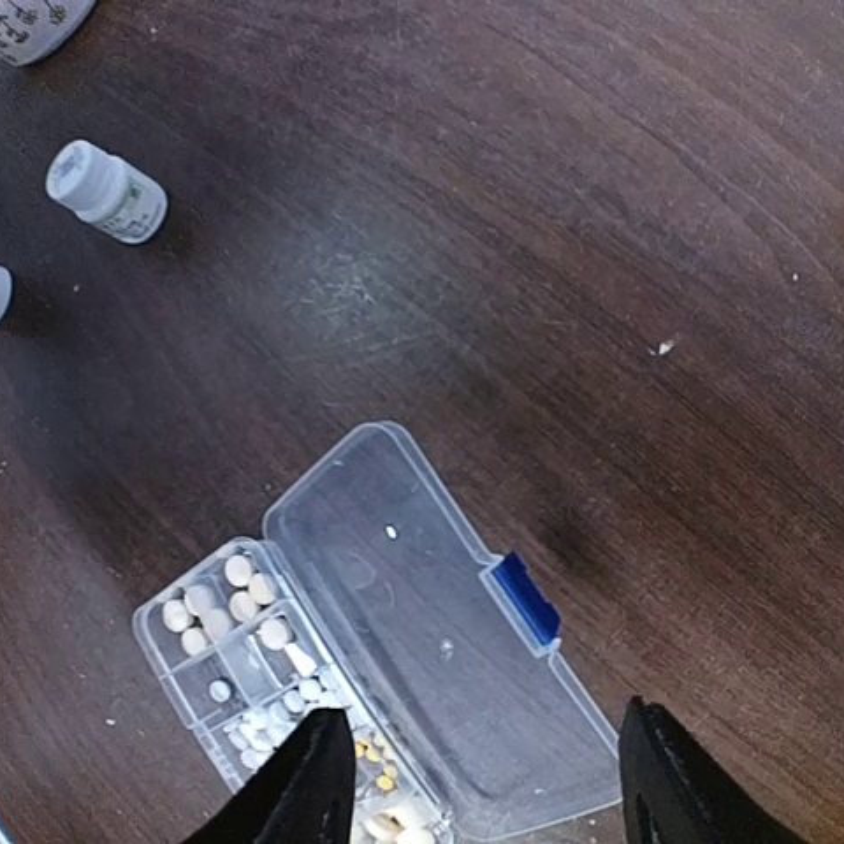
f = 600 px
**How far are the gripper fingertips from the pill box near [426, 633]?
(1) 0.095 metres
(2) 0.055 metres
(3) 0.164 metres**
1

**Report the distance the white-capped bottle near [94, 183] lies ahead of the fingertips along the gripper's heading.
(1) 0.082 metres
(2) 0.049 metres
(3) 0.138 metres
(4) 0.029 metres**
3

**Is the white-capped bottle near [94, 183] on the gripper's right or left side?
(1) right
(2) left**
2

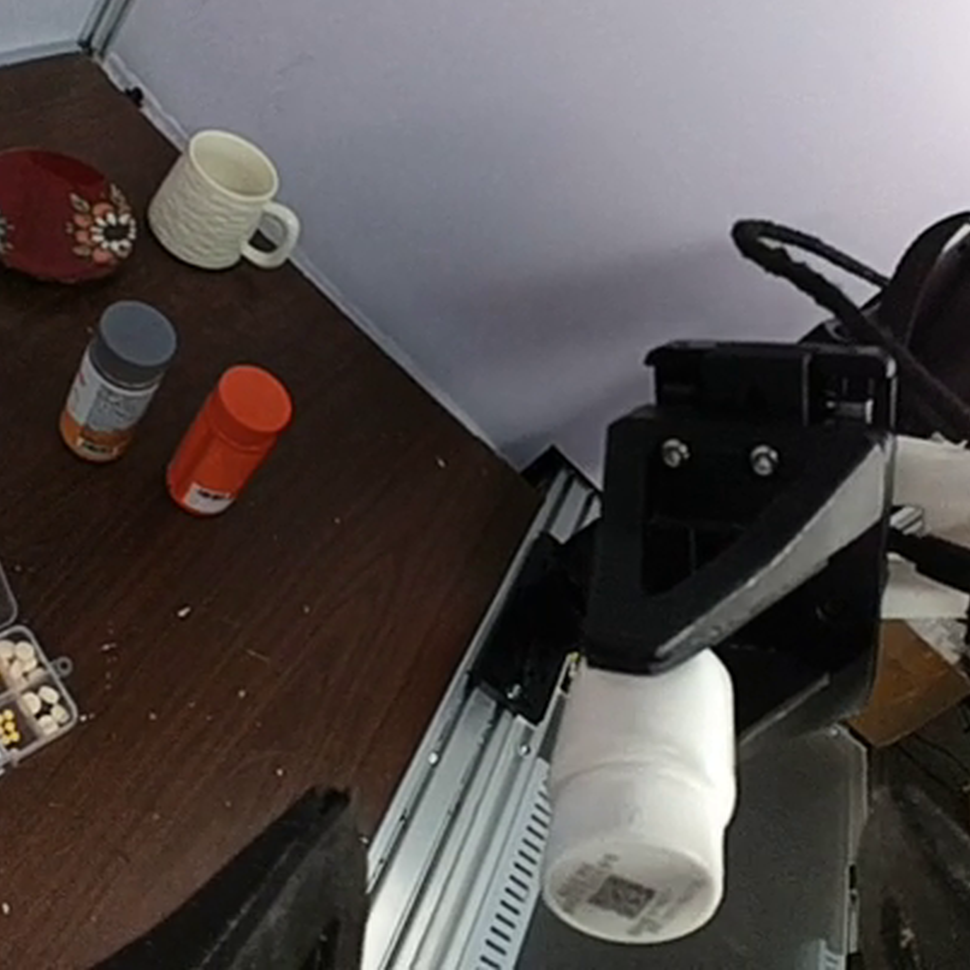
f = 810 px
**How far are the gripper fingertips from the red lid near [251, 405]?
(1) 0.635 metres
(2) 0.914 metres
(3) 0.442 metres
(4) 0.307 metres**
3

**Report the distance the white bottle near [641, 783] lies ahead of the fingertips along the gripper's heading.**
0.011 metres

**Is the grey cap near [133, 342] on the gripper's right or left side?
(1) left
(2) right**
1

